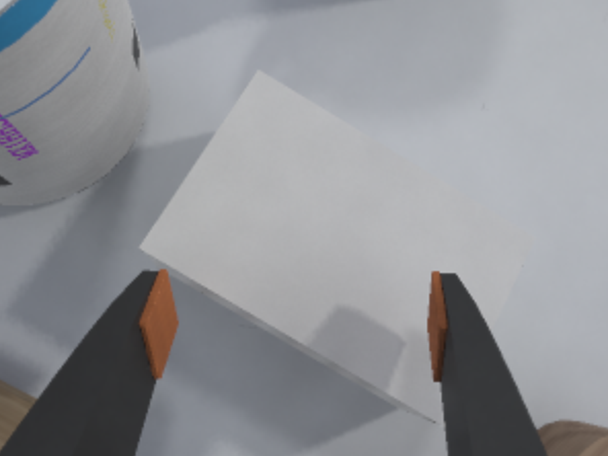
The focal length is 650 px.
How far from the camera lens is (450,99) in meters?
0.226

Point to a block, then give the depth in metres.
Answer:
(331, 241), 0.167 metres

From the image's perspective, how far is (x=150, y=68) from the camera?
21.6 cm

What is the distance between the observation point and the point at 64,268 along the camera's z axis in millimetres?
202

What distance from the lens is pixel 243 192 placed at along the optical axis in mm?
167

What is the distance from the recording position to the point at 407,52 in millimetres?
227

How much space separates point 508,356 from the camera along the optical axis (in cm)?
21.3
